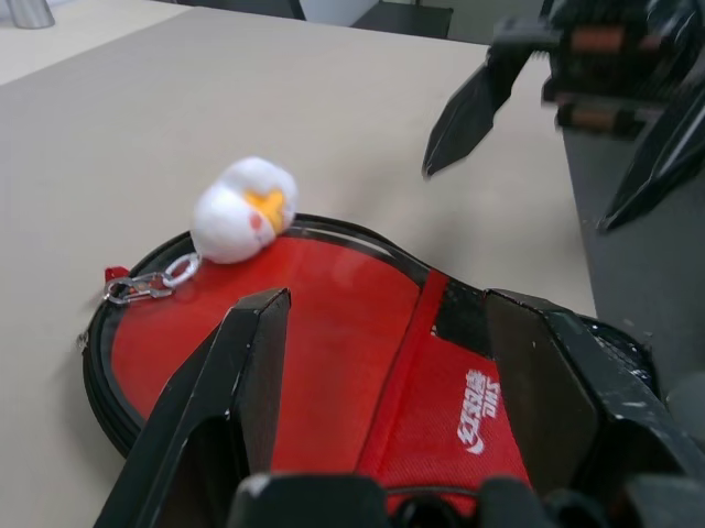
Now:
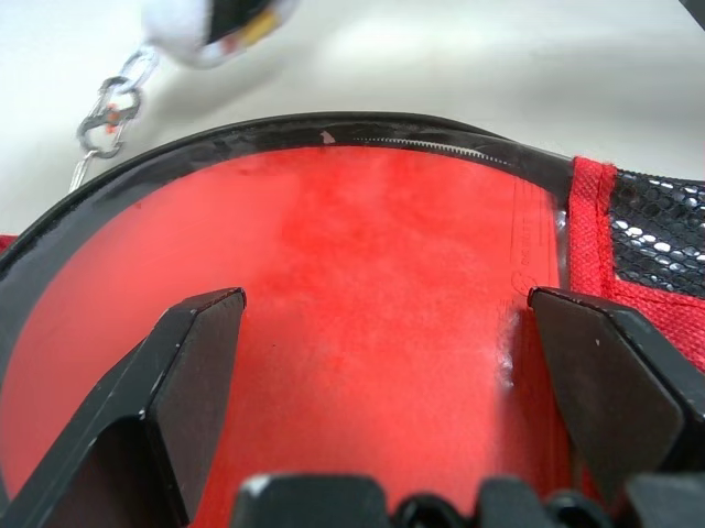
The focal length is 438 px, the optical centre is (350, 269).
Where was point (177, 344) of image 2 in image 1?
on the gripper
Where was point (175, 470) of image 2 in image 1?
on the gripper
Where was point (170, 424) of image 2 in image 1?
on the gripper
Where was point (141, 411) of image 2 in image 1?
on the gripper
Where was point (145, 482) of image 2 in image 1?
on the gripper
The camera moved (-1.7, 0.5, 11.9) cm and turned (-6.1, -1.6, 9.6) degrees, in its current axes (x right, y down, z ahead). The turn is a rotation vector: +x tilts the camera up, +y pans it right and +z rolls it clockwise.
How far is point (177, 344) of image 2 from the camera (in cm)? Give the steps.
Same point in image 1: it moves with the camera, so can't triangulate
Depth ~ 6.9 cm
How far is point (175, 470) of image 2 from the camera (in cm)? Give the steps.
Same point in image 1: it moves with the camera, so can't triangulate
Depth ~ 6.2 cm
